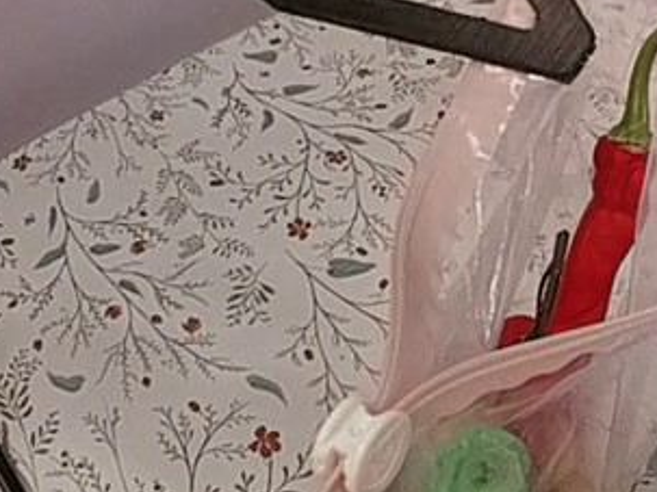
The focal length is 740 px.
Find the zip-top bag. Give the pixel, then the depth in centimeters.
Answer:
(473, 211), 17.9 centimeters

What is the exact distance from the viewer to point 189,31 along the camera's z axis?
71.3 centimetres

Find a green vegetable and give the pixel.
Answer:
(482, 482)

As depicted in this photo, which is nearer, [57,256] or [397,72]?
[57,256]

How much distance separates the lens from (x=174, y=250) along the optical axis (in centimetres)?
51.6

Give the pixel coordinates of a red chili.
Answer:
(606, 211)

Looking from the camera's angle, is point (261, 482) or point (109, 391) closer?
point (261, 482)

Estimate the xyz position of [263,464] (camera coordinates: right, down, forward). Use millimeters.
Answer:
(-37, 126, 413)

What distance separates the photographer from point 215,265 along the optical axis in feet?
1.659

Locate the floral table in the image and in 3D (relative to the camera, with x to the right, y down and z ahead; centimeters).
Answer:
(194,252), at (-9.5, 0.5, 51.6)

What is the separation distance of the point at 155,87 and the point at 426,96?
23.9 cm

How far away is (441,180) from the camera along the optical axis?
0.580 feet

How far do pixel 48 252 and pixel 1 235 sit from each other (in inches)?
1.93

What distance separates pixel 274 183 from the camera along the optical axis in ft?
1.817

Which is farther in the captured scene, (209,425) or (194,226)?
(194,226)

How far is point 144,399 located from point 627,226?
1.019ft

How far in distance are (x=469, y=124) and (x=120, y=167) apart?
446mm

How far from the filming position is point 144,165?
57.2 cm

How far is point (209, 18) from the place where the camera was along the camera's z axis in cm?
71.9

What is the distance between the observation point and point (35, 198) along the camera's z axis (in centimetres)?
55.7

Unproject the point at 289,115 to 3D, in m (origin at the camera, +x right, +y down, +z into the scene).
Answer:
(-0.032, -0.107, 0.600)
